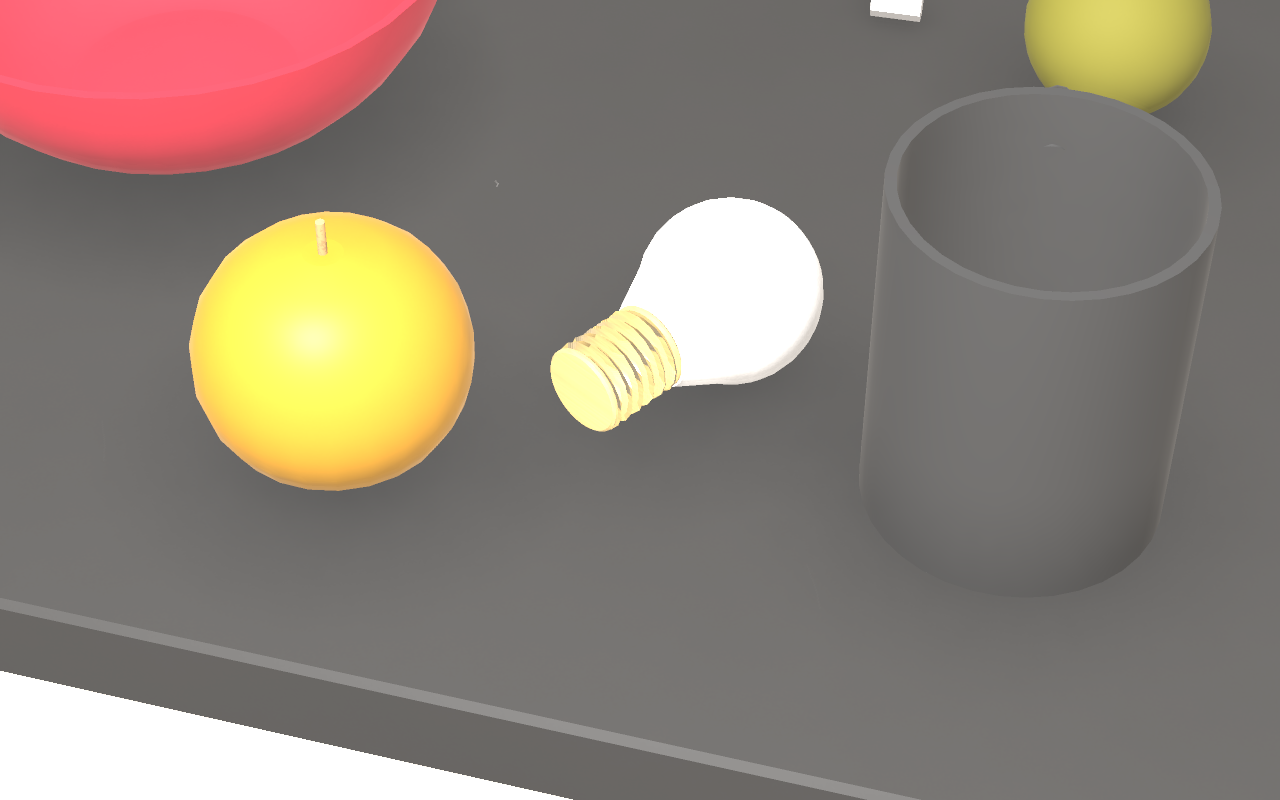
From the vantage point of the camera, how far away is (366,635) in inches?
26.99

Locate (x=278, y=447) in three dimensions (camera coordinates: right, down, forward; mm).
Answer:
(-92, 12, 686)

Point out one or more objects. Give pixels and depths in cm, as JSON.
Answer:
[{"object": "mug", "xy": [1022, 381], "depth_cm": 64.4}]

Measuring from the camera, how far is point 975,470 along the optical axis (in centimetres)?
66.8

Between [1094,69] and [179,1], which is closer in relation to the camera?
[1094,69]

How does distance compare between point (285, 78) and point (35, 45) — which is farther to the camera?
point (35, 45)

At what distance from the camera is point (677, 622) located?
2.261ft

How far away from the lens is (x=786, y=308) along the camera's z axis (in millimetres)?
722

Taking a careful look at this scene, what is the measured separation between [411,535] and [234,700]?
6.3 cm

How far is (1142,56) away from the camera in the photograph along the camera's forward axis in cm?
80.2

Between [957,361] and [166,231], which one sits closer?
[957,361]

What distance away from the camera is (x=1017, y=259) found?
28.31 inches

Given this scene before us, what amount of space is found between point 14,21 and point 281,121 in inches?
5.22

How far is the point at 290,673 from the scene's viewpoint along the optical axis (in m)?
0.679

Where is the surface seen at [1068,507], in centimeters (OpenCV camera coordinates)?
(10.7, 2.7, 67.3)

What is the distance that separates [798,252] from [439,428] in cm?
10.9

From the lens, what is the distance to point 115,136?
758 millimetres

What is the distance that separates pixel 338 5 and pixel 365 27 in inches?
0.72
